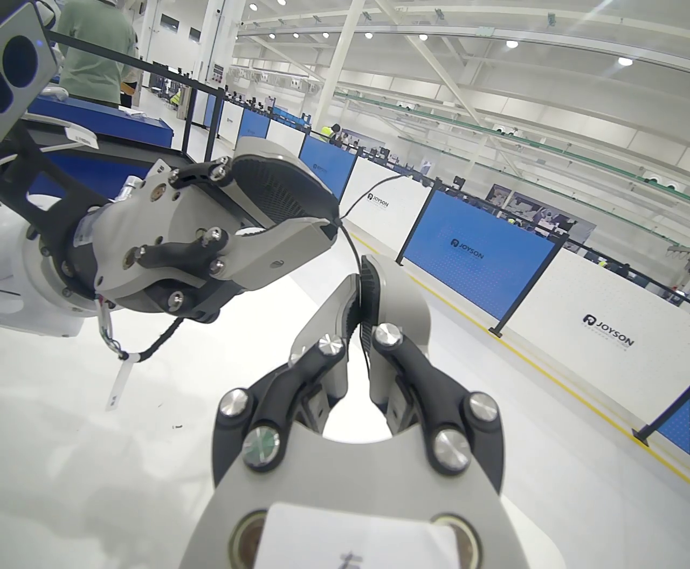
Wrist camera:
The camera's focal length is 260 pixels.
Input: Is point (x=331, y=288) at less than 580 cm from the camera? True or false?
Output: true
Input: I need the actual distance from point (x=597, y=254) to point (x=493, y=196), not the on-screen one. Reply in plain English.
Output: Roughly 275 cm in a straight line.
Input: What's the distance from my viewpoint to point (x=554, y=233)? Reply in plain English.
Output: It's roughly 245 cm from the lens.
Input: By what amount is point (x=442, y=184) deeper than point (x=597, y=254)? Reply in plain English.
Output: About 108 cm further away.
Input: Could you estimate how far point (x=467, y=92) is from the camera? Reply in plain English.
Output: It's 495 cm away.
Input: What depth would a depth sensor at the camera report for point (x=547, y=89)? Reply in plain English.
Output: Depth: 412 cm.
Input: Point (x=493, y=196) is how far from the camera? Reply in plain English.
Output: Estimated at 469 cm.
